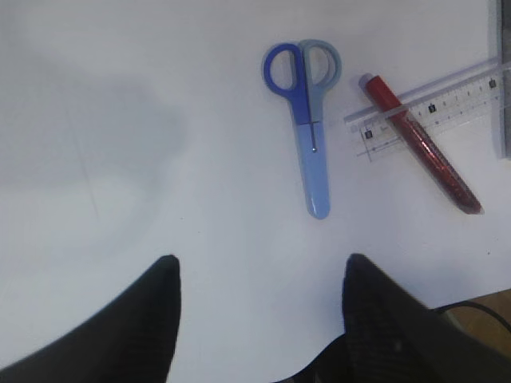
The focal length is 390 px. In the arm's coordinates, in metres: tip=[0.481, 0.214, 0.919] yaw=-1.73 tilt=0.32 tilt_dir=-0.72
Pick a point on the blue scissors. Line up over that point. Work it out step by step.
Blue scissors: pixel (307, 128)
Going straight down, the gripper lands at: (221, 203)
Offset right in the image ≈ 0.058 m
Offset up in the image ≈ 0.052 m
Image right, in the arm's axes = (cos(yaw), sin(yaw)) = (cos(-1.73), sin(-1.73)) = (-0.159, -0.987)
Image up, in the arm's axes = (-sin(yaw), cos(yaw)) = (0.987, -0.159)
Move = offset right × image right + offset up × image up = 0.058 × (-0.159, -0.987) + 0.052 × (0.987, -0.159) = (0.042, -0.066) m
Goal = tip + move = (0.481, 0.214) + (0.042, -0.066) = (0.523, 0.148) m
Distance to move = √(0.042² + (-0.066)²) = 0.078 m
Already lined up (within 0.02 m)? 0.078 ≥ 0.02, so no
